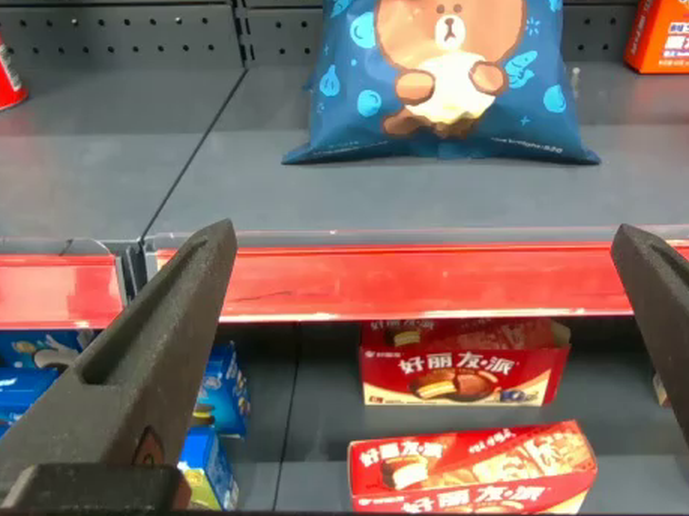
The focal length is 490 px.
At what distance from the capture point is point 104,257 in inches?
11.08

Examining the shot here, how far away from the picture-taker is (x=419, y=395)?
0.677m

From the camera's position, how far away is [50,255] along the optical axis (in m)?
0.286

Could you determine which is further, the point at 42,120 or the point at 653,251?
the point at 42,120

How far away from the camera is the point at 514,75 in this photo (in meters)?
0.300

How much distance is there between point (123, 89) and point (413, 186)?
317mm

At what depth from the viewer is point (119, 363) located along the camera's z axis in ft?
0.283

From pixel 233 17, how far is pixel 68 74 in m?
0.174

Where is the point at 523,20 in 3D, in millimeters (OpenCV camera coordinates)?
(112, -149, 296)

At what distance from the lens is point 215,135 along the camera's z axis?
0.384m

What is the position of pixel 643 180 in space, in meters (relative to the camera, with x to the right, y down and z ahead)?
(0.194, -0.050, 0.302)

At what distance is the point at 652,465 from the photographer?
0.596 meters

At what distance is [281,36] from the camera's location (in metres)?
0.502

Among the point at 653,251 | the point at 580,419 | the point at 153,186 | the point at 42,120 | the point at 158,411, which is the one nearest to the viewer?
the point at 158,411

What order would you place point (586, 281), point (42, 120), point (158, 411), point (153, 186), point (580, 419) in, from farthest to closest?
1. point (580, 419)
2. point (42, 120)
3. point (153, 186)
4. point (586, 281)
5. point (158, 411)

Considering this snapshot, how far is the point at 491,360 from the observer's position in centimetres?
62.9

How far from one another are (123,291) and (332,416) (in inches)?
17.97

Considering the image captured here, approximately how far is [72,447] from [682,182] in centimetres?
35.0

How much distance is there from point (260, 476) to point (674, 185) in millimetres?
562

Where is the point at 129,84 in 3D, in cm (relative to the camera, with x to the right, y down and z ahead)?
(-20.2, -16.4, 48.3)

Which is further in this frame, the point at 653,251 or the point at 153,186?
the point at 153,186

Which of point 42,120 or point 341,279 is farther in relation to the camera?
point 42,120

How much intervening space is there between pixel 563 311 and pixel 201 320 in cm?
22.4
